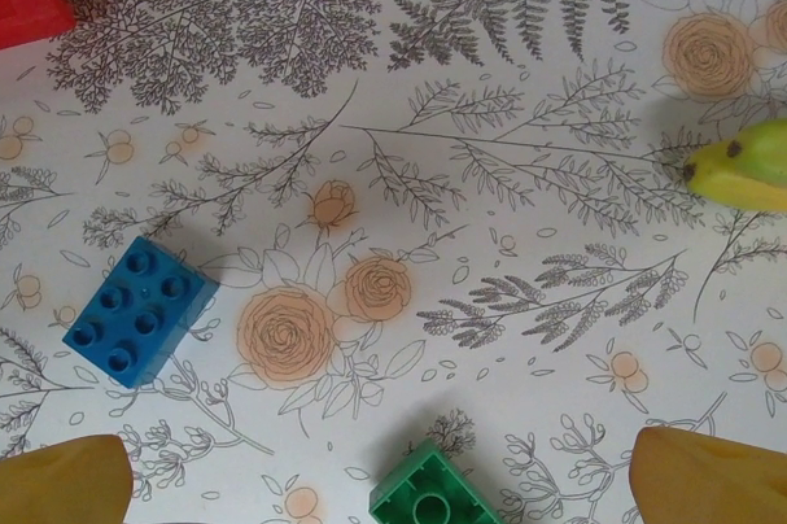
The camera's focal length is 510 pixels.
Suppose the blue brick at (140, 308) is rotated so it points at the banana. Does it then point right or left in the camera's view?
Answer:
Right
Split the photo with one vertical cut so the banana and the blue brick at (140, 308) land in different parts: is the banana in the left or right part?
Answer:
Right
